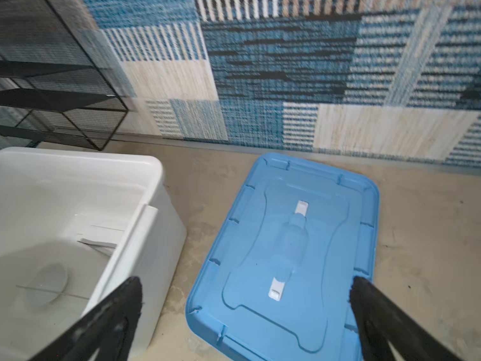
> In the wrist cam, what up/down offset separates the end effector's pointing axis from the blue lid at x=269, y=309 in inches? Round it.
9 inches down
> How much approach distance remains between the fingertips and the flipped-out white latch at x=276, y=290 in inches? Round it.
about 6 inches
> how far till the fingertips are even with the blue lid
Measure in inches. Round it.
about 5 inches
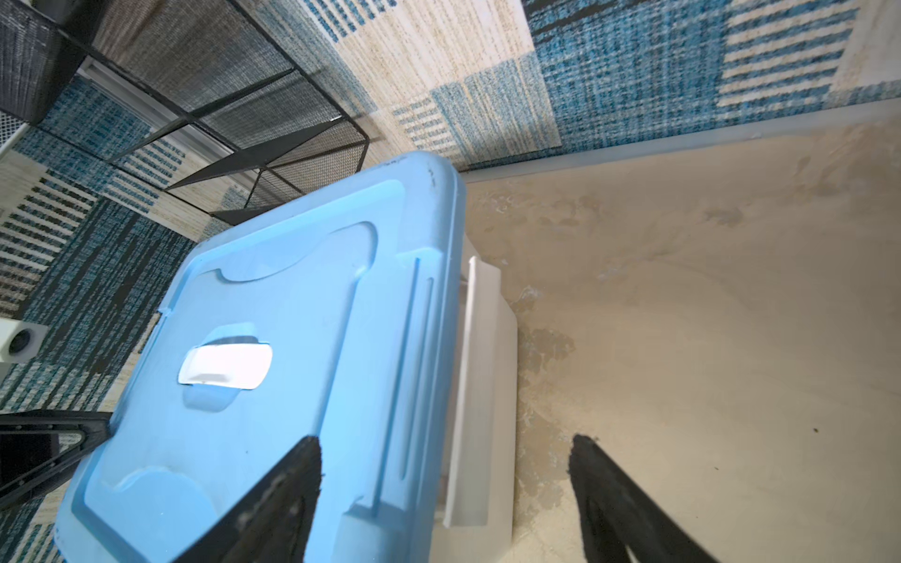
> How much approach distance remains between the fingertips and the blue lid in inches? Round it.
about 4 inches
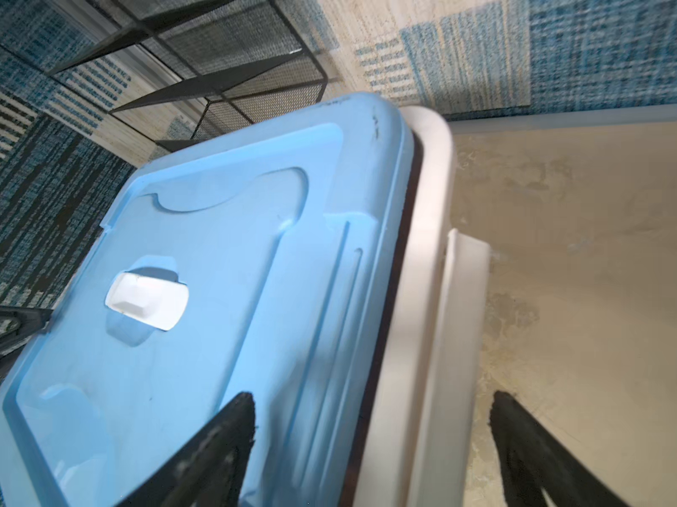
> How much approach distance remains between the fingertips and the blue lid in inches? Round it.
about 3 inches
